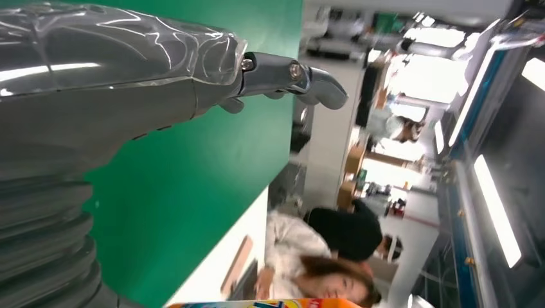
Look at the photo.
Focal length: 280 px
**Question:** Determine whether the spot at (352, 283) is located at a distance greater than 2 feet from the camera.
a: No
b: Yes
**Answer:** b

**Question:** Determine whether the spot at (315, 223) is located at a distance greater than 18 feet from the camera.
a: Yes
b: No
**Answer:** b

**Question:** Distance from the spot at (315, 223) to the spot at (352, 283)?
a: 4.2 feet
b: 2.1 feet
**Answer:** a

